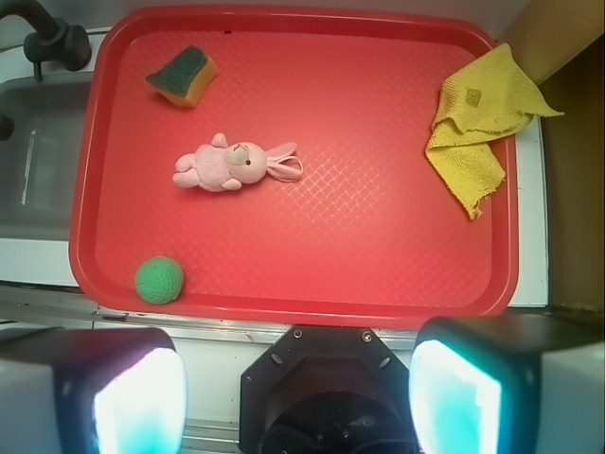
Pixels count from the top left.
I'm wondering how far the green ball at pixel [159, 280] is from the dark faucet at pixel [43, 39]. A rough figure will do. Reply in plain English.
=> The direct distance between the dark faucet and the green ball works out to 28 cm.
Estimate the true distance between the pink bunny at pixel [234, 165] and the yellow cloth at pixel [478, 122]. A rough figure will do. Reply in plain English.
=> Measured point to point, the pink bunny and the yellow cloth are 24 cm apart.
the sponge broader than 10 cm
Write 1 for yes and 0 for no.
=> 0
